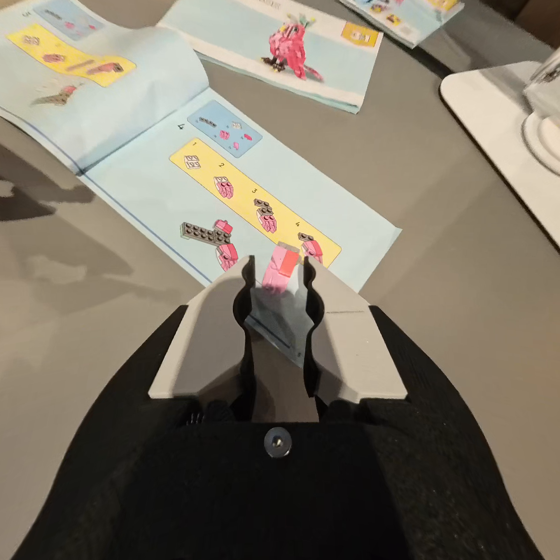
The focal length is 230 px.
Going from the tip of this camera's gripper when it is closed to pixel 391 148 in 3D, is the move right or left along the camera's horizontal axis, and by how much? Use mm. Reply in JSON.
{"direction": "right", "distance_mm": 97}

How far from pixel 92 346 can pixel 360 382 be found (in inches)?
5.67

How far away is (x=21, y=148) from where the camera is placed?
163mm

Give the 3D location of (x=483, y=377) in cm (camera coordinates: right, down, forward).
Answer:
(13.1, 6.3, 15.2)

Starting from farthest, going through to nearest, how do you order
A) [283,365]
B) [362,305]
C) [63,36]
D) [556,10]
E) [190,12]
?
[556,10] > [190,12] > [63,36] > [283,365] > [362,305]

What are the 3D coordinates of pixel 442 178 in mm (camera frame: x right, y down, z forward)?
(139, -87, 200)

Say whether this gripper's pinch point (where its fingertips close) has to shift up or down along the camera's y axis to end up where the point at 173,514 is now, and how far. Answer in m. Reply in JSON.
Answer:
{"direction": "down", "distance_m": 0.054}

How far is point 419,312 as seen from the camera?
16.0 cm

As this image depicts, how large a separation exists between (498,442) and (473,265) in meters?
0.115

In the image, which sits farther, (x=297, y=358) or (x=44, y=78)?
(x=44, y=78)

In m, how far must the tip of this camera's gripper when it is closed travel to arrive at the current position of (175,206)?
0.082

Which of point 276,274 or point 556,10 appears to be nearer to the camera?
point 276,274

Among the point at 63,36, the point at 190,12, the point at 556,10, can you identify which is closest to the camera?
the point at 63,36

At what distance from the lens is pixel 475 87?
23.7cm

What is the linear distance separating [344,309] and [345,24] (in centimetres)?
32.5

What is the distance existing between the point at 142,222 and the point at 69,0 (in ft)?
0.795

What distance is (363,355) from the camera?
0.074 m

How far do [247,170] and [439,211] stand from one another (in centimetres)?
15.6

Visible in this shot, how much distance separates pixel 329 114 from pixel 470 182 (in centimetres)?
13.5

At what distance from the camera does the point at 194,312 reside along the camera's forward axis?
0.091m

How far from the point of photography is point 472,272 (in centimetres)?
17.5

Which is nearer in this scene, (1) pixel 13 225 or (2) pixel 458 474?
(2) pixel 458 474

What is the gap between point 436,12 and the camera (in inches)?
10.82

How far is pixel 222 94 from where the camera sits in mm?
200

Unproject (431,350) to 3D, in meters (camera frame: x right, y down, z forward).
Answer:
(0.099, 0.046, 0.153)

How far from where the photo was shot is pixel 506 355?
6.22 inches

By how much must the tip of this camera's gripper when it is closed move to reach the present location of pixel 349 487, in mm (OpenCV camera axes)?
(13, 52, -109)
